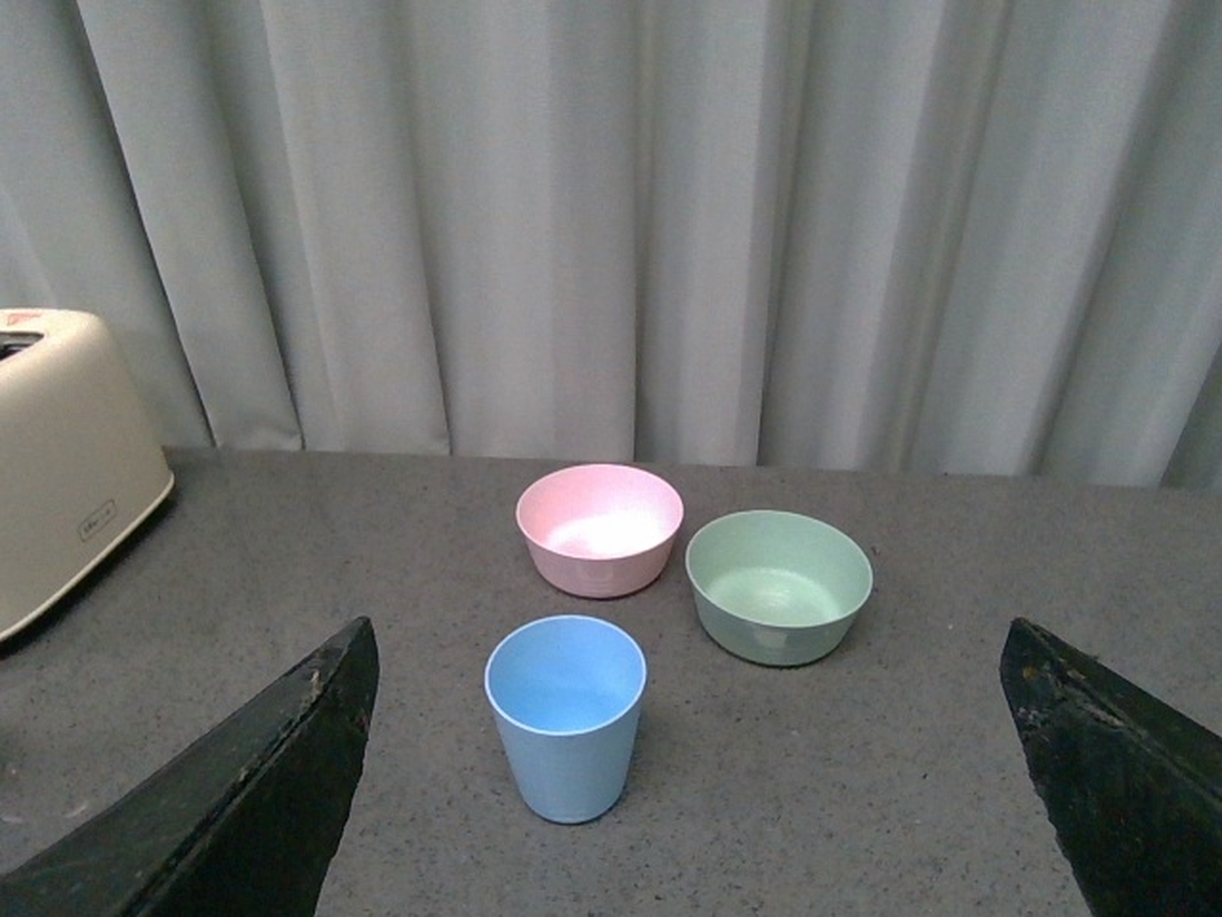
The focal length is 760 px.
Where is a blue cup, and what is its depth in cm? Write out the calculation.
Position in the image: (566, 677)
Edge pixels: (566, 616), (566, 822)
Size in pixels = 822 - 616 = 206 px
Actual size ~ 10.1 cm
Depth = focal length * actual size / size in pixels = 760 * 10.1 / 206 = 37.3 cm
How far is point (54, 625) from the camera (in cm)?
51.6
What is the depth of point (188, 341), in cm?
65.0
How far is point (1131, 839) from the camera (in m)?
0.078
